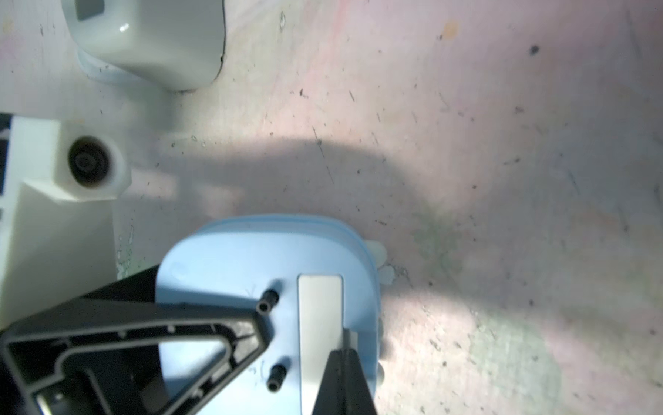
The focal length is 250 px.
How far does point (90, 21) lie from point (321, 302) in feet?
0.509

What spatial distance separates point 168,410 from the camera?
9.0 centimetres

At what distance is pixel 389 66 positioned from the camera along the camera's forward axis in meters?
0.117

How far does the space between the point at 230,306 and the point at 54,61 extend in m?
0.280

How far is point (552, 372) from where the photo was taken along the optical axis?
0.101 metres

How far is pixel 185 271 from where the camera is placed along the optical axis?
0.096 m

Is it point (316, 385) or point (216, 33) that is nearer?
point (316, 385)

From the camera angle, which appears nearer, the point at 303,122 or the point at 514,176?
the point at 514,176

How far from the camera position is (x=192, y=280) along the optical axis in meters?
0.096

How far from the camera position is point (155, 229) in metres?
0.193

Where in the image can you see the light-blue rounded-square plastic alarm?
(225, 264)

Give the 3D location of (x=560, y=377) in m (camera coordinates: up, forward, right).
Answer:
(-0.067, 0.100, 0.097)

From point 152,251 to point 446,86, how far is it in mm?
224

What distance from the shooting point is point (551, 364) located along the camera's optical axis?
101 mm

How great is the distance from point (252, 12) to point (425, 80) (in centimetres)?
10.3

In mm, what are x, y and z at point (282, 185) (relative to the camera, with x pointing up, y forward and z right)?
(11, 145, -28)

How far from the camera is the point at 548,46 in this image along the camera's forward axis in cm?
9.4
